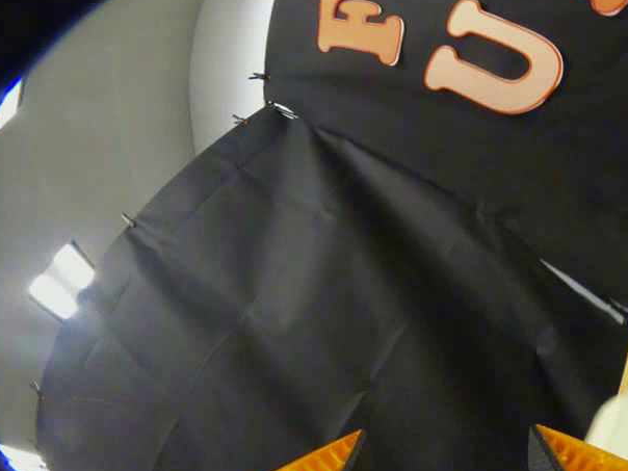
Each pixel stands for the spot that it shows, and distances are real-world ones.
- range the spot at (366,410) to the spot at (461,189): 73.0 cm
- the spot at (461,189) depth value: 92.0 cm
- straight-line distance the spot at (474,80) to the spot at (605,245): 59.5 cm
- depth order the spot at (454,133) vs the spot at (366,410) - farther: The spot at (454,133)
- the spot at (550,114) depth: 56.6 cm
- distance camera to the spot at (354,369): 70.7 cm
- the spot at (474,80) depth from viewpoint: 65.3 cm
